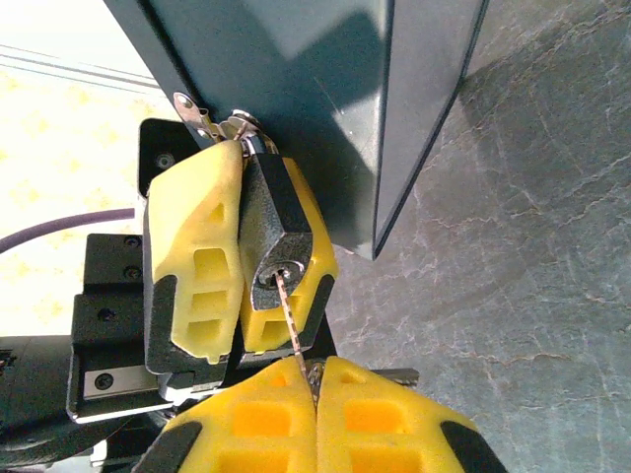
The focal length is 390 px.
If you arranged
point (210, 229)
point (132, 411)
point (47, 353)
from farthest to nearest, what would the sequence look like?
1. point (47, 353)
2. point (132, 411)
3. point (210, 229)

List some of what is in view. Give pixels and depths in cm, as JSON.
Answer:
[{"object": "painted tin", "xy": [296, 89], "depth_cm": 9.4}, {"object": "dark squarish padlock", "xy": [278, 231], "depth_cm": 9.0}, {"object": "thin key", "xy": [289, 317], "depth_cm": 9.7}]

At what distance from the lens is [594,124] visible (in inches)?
5.89

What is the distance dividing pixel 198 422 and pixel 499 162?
181 millimetres

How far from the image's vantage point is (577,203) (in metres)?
0.153

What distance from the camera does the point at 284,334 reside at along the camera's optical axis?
130 mm

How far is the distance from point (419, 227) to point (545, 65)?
4.35 inches

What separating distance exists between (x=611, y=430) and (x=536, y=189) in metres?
0.096

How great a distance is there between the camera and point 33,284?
0.720 m

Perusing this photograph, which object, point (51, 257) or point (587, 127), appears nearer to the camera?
point (587, 127)

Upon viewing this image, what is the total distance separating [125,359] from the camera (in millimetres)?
143

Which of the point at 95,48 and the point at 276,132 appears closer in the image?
the point at 276,132

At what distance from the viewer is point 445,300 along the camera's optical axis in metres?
0.219

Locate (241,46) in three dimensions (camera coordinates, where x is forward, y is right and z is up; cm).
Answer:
(9.1, -1.9, 4.5)

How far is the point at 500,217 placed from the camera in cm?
18.8

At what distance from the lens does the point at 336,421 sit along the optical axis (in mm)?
64

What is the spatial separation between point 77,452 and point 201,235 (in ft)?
0.531

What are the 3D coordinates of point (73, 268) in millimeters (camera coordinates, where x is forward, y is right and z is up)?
(749, -482, -69)
